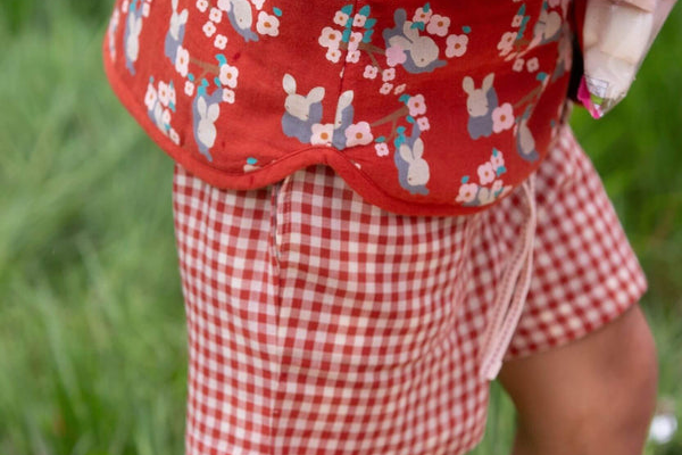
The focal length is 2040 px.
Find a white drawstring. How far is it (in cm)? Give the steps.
Position in the image: (512, 291)
Edge pixels: (489, 378), (532, 175)
Apparent size = sqrt((532 - 489)^2 + (378 - 175)^2) = 208 px
Actual size: about 10.7 cm
Depth = focal length * actual size / apparent size = 2040 * 10.7 / 208 = 104.9 cm
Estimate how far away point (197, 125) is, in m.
0.95
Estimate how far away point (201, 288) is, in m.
0.99
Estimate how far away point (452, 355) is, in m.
1.05
